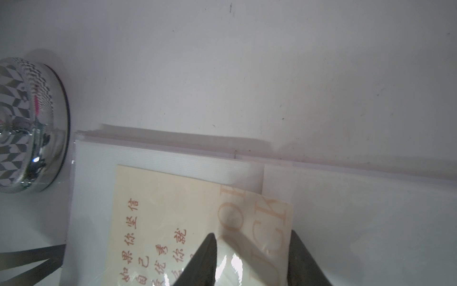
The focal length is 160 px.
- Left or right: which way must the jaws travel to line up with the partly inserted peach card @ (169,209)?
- left
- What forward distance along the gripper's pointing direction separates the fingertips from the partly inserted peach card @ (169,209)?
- about 27 mm
